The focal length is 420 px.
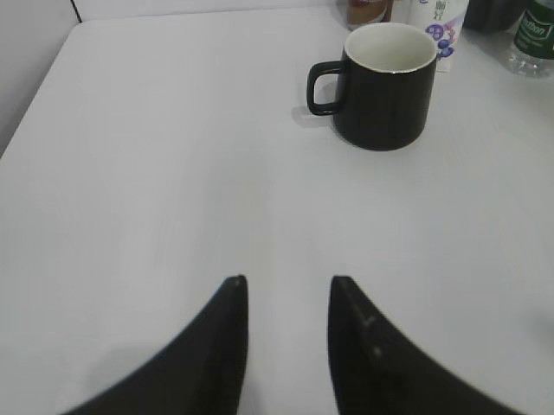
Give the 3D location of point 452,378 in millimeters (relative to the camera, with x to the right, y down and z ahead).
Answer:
(29, 31, 72)

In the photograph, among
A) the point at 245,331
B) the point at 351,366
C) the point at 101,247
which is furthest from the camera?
the point at 101,247

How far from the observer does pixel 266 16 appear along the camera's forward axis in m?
0.591

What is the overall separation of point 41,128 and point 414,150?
0.377 metres

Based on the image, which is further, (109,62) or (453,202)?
(109,62)

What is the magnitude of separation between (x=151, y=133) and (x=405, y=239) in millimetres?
267

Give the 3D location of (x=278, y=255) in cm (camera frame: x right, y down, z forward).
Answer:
(0.1, 4.9, 33.1)

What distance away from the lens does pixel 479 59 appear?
0.502 meters

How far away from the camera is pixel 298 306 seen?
30.2 cm

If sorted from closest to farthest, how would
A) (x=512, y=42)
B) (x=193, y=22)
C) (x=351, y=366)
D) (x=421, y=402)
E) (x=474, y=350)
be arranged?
(x=421, y=402)
(x=351, y=366)
(x=474, y=350)
(x=512, y=42)
(x=193, y=22)

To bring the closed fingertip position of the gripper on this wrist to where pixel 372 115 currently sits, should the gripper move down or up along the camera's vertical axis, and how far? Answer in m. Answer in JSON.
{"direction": "up", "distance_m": 0.104}

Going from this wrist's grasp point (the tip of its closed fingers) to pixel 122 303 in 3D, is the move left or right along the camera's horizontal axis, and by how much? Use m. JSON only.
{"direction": "left", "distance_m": 0.115}

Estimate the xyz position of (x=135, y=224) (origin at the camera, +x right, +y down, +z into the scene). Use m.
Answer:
(-0.119, 0.026, 0.358)

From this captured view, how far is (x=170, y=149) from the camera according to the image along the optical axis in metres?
0.418

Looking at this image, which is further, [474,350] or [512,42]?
[512,42]

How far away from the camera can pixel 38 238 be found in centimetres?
35.2

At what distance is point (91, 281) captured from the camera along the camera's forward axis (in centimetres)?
32.3

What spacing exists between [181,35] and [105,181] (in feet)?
0.871

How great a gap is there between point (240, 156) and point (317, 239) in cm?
12.0

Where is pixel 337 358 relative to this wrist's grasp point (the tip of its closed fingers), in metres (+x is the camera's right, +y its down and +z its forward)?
(0.012, 0.005, -0.017)

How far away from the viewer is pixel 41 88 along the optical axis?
0.494 m

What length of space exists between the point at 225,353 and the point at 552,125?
17.55 inches

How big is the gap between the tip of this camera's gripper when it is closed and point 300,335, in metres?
0.179

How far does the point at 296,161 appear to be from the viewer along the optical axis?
399 millimetres

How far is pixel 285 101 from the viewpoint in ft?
1.517

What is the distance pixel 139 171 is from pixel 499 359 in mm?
322

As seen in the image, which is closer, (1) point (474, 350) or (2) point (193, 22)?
(1) point (474, 350)
